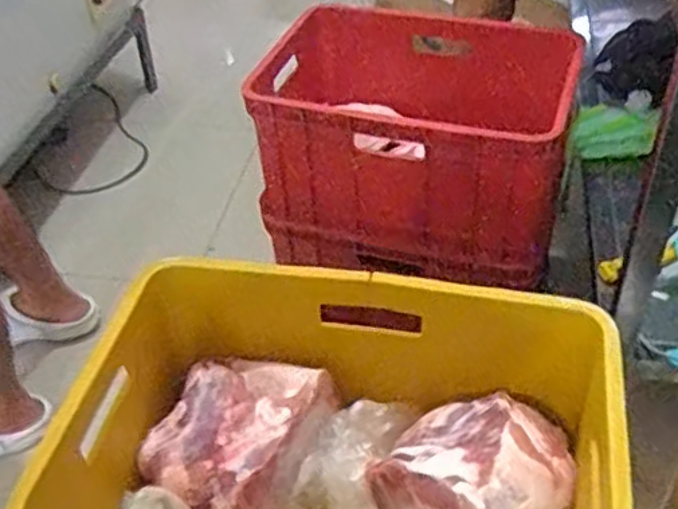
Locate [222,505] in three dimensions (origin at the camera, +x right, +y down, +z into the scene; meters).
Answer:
(-0.119, 0.256, 0.793)

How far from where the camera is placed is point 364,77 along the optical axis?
4.917ft

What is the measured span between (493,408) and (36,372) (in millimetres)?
1060

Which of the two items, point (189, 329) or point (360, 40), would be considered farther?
point (360, 40)

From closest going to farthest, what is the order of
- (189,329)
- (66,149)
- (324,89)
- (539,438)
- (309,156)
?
1. (539,438)
2. (189,329)
3. (309,156)
4. (324,89)
5. (66,149)

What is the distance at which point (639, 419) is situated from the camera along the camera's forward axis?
3.547 feet

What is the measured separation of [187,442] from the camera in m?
0.85

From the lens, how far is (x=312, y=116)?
129.7cm

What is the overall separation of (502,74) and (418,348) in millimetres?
771

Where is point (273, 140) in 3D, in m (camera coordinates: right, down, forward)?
(-0.113, -0.196, 1.343)

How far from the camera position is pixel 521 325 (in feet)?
2.75

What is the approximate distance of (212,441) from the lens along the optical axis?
2.772ft

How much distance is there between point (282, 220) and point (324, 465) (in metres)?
0.65

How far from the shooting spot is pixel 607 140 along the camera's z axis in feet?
4.75

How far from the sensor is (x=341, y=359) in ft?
3.05

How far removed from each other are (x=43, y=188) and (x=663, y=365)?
1.61 m

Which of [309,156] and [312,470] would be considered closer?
[312,470]

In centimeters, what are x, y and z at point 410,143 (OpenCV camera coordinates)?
(11.6, -18.2, 126.8)

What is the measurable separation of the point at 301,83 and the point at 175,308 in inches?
27.69

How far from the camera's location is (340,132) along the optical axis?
1292 millimetres

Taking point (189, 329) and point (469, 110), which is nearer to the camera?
point (189, 329)

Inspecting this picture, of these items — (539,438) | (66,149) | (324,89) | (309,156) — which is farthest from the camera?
(66,149)

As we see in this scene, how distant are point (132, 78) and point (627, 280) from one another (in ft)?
5.52
